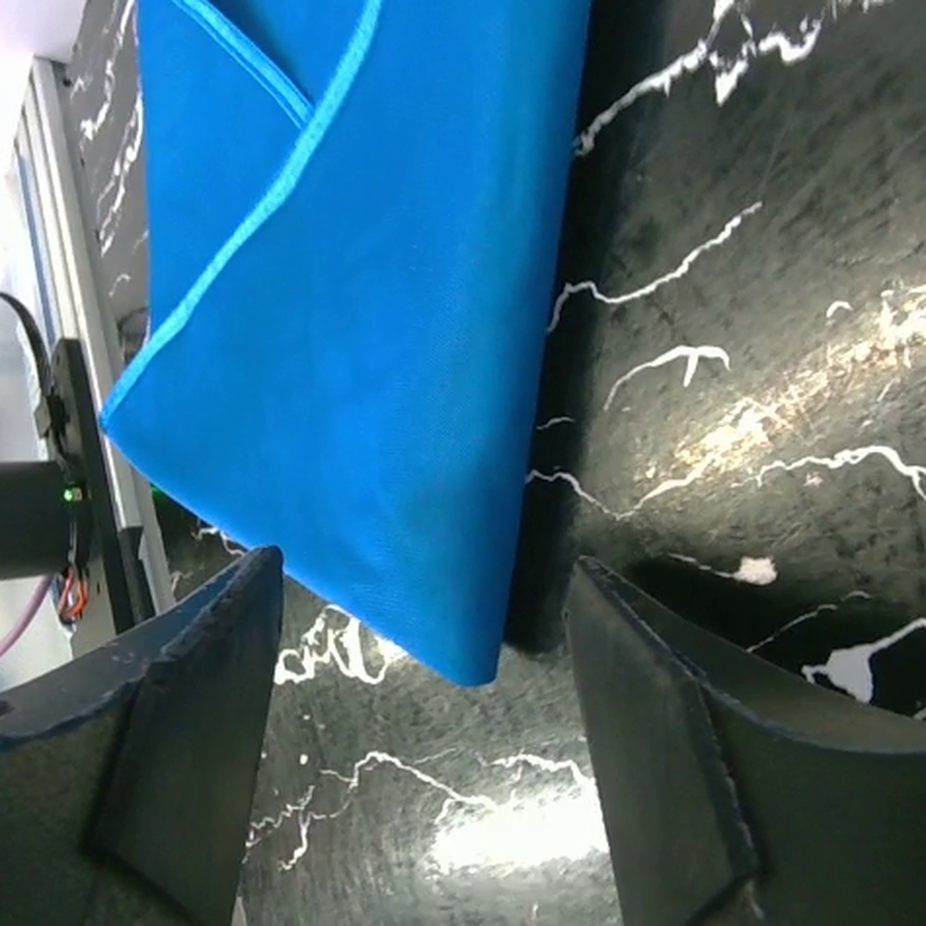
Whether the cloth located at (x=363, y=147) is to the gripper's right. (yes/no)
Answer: No
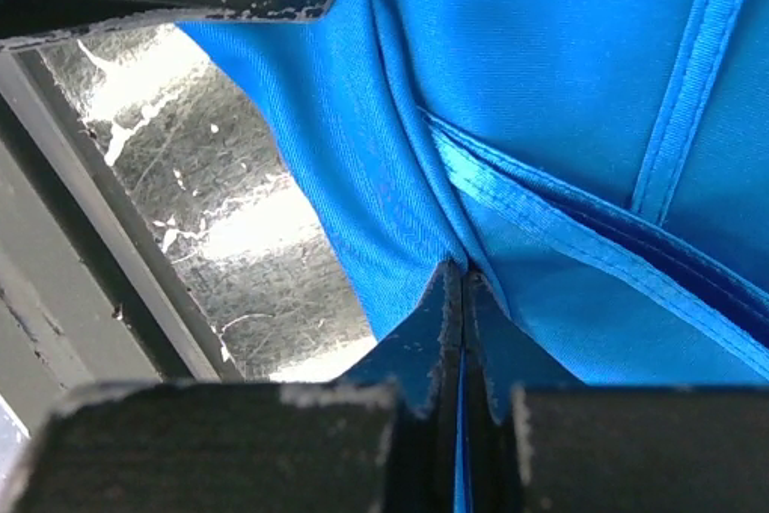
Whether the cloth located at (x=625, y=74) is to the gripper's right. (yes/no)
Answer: Yes
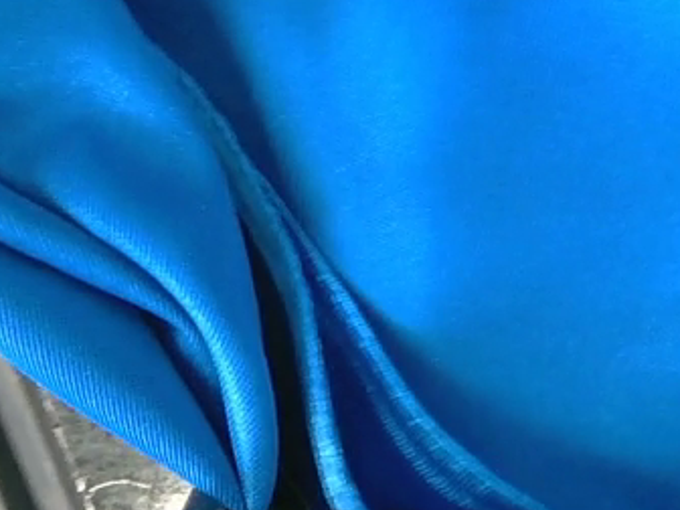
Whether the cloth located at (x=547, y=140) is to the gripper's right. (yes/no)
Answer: Yes
